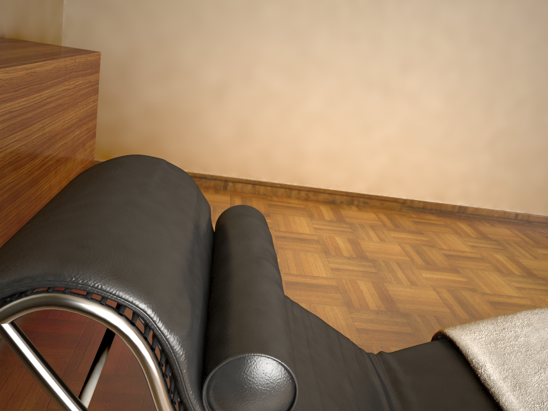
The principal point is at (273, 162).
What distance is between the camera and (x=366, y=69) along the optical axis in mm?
3244

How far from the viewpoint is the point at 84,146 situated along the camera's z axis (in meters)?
2.23

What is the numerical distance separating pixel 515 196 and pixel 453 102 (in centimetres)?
92

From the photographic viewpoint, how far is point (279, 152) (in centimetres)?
335

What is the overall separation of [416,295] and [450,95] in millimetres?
1622

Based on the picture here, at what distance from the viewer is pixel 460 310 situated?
2.24 meters

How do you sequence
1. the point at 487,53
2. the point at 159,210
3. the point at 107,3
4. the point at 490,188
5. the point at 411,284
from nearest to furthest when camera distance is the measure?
the point at 159,210 → the point at 411,284 → the point at 107,3 → the point at 487,53 → the point at 490,188

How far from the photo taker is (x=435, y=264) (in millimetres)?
2710

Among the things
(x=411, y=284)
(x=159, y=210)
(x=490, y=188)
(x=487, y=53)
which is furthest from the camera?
(x=490, y=188)

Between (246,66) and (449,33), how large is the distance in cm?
140

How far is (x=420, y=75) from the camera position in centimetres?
329

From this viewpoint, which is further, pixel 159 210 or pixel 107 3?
pixel 107 3

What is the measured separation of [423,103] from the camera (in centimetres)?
334

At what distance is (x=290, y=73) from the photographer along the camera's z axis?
320 centimetres

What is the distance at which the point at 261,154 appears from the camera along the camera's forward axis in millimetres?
3340

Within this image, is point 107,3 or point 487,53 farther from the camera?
point 487,53

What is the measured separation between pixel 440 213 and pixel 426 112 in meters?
0.79

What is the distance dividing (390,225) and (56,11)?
252cm

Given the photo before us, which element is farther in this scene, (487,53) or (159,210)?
(487,53)

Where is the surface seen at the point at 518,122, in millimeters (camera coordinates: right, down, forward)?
(1782, -297, 3448)

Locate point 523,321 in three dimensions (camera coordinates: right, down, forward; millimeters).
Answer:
(663, 423, 1257)

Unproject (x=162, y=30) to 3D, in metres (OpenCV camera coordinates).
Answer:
(-0.72, -0.85, 3.06)

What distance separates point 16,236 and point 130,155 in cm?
38
